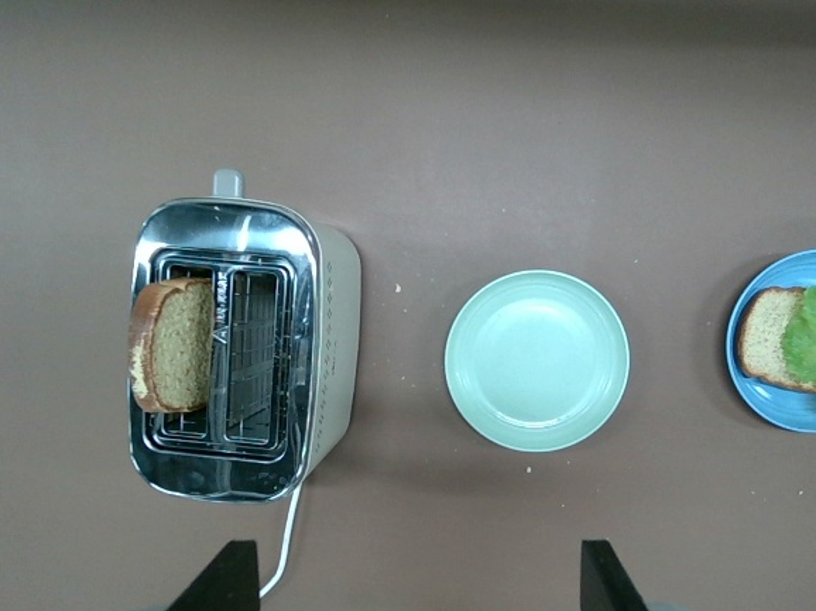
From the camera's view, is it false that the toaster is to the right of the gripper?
yes
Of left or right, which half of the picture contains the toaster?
left
